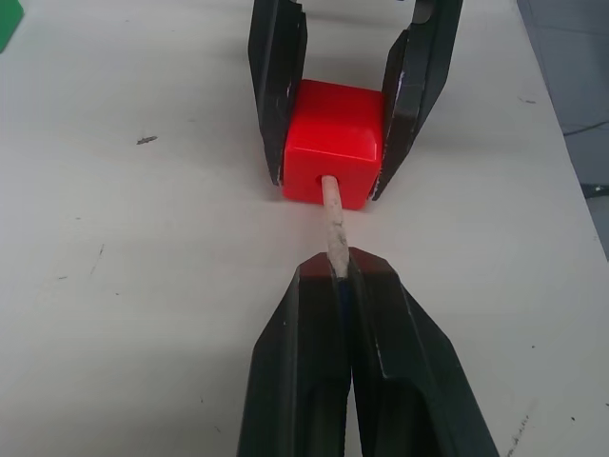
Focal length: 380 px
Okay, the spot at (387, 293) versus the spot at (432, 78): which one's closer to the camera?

The spot at (387, 293).

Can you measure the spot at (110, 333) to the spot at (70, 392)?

Approx. 1.8 cm.

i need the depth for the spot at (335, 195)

Approx. 11.4 cm.

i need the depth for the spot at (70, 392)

Approx. 10.6 cm.

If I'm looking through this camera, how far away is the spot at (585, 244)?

Approx. 13.9 cm.

